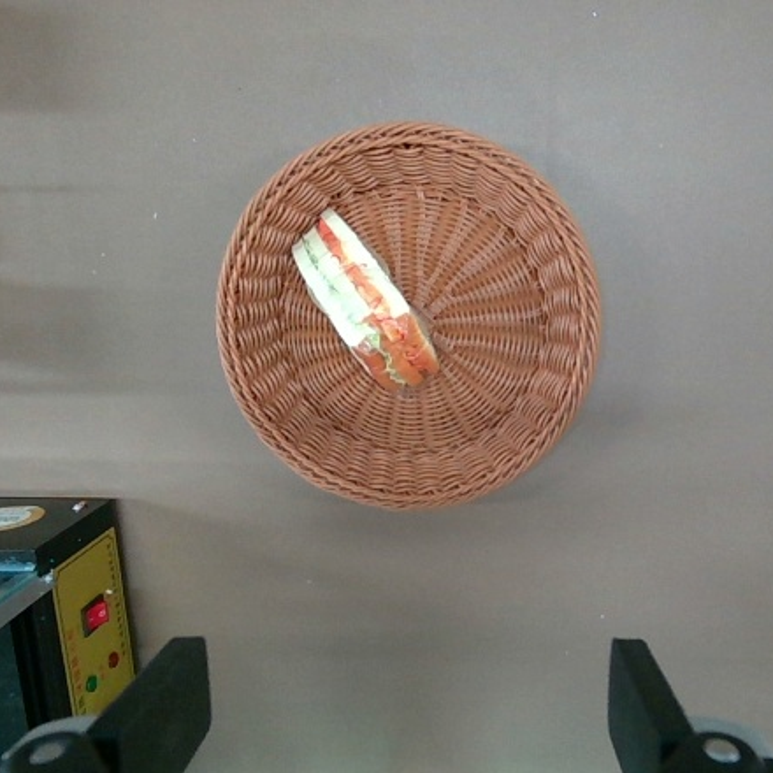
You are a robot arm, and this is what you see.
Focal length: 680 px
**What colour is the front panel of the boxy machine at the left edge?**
The panel is yellow.

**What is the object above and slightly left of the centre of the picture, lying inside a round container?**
A wrapped sandwich

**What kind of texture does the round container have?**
Woven wicker

**Would a ruler show the basket at x=515, y=380 as wider than 50 centimeters?**
No.

